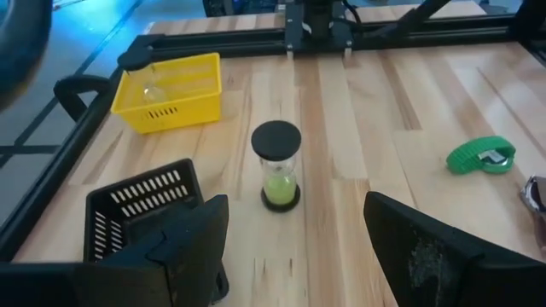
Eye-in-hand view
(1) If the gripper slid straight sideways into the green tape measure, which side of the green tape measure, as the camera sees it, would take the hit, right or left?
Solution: left
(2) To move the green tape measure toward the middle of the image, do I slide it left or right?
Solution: left
